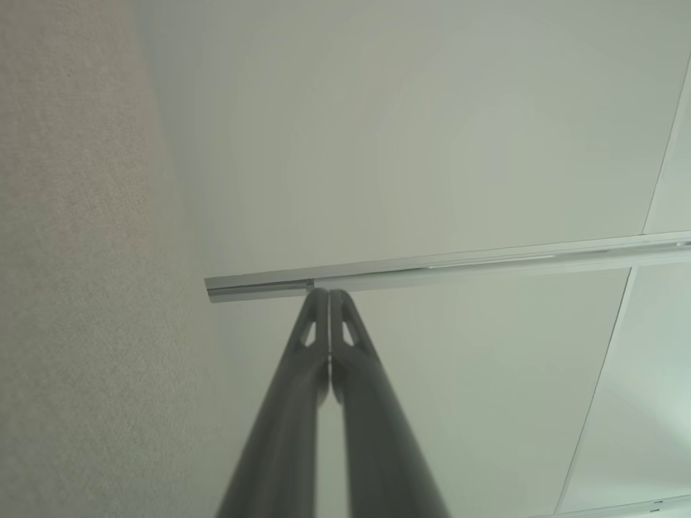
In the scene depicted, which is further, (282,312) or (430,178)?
(282,312)

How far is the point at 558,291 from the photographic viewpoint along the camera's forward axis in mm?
789

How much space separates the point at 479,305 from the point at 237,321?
0.55 m

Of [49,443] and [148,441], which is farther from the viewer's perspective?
[148,441]

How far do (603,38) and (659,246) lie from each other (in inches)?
17.64

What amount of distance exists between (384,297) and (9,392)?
26.90 inches

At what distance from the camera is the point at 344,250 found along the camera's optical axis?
740mm

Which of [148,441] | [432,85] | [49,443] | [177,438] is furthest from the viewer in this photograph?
[432,85]

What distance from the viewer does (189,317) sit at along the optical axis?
0.35 metres

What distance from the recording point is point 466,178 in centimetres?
67.9

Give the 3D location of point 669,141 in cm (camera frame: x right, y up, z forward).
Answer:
(60.4, 22.0, 65.2)

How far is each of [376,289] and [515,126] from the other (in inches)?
16.25

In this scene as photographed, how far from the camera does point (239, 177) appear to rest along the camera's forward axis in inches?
26.17

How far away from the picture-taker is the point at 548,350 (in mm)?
855

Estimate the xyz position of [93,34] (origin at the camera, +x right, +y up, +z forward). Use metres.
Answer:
(-0.179, 0.159, 0.235)

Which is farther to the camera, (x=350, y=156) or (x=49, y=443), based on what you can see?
(x=350, y=156)

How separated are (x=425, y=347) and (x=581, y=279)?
370 millimetres

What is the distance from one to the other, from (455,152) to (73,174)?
601mm

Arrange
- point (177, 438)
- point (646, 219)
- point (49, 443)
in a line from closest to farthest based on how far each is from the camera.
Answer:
point (49, 443) → point (177, 438) → point (646, 219)

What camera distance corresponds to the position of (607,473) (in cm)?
105.6

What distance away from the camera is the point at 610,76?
23.73 inches

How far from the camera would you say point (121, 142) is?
0.26 metres

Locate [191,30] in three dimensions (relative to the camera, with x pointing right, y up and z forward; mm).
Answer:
(-252, 376, 557)
